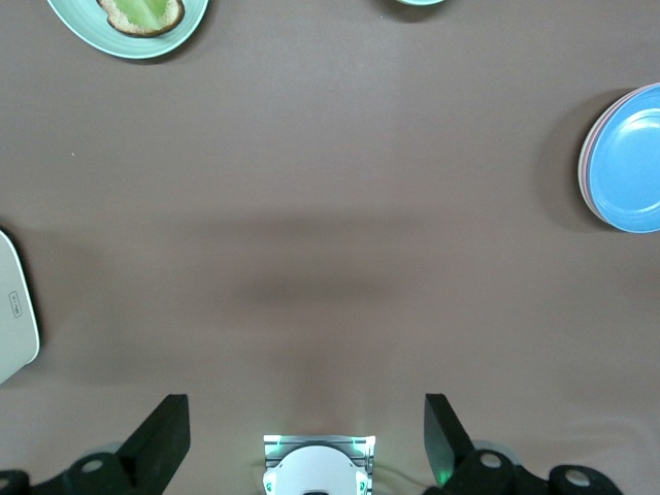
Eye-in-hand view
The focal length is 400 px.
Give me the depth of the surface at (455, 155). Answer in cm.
Seen from the camera, the surface at (455, 155) lies at a depth of 55.8 cm.
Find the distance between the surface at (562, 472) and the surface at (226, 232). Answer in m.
A straight line from the surface at (562, 472) to the surface at (226, 232) would be 0.532 m long.
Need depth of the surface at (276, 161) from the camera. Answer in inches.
The surface at (276, 161) sits 21.7 in from the camera.
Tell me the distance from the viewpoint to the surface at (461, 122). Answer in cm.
In this image, the depth of the surface at (461, 122) is roughly 54.4 cm.
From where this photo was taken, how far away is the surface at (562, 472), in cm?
The z-distance from the camera to the surface at (562, 472) is 9.8 cm.
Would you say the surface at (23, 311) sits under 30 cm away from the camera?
No.
